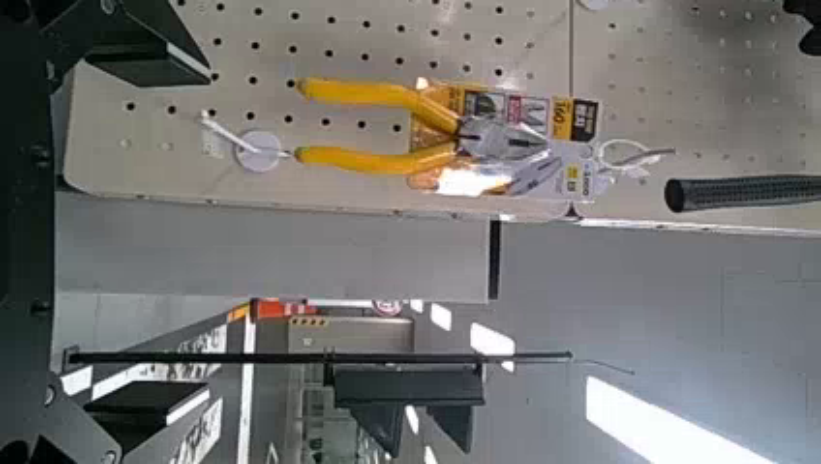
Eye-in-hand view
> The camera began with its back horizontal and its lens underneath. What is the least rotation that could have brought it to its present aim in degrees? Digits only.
10
